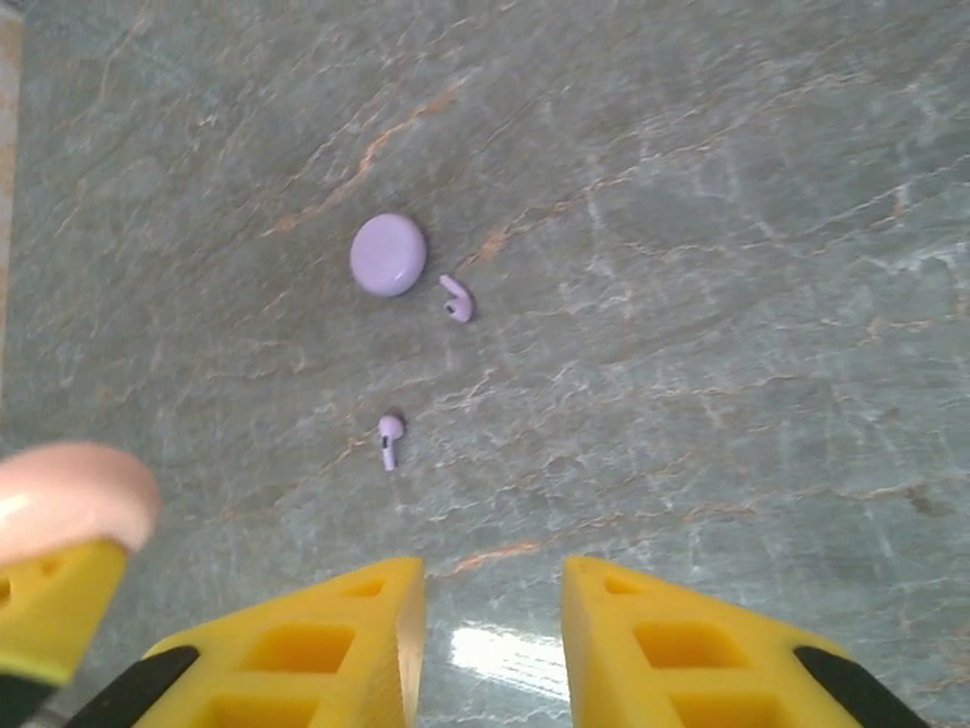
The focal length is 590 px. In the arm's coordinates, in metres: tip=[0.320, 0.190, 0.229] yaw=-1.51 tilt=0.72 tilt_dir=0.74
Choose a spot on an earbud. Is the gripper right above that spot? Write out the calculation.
Earbud: pixel (459, 307)
Spot straight below the gripper: (707, 467)
Gap right in the image ≈ -0.127 m
Gap up in the image ≈ 0.084 m
Image right, in the arm's axes = (cos(yaw), sin(yaw)) = (cos(-1.51), sin(-1.51)) = (0.061, -0.998)
Image up, in the arm's axes = (-sin(yaw), cos(yaw)) = (0.998, 0.061)
Move = gap right × image right + gap up × image up = -0.127 × (0.061, -0.998) + 0.084 × (0.998, 0.061) = (0.076, 0.132) m
Goal = tip + move = (0.320, 0.190) + (0.076, 0.132) = (0.396, 0.322) m
Distance to move = √(0.076² + 0.132²) = 0.152 m
Lined up (within 0.02 m)? 0.152 ≥ 0.02, so no
